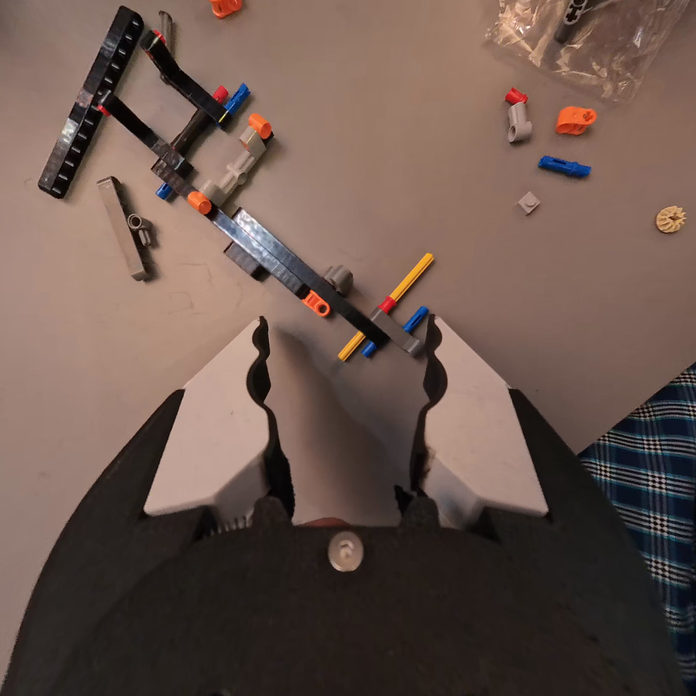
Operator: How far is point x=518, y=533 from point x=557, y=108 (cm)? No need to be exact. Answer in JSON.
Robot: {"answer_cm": 20}
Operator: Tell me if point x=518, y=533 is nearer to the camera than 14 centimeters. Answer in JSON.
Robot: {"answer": true}
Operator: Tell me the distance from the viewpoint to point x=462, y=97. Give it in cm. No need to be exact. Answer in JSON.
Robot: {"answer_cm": 15}
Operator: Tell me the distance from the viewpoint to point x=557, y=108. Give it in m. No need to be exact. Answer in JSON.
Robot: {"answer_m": 0.15}
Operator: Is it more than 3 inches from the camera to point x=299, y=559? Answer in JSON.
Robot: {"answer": false}
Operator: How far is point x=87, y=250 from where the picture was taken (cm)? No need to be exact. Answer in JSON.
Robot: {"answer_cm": 16}
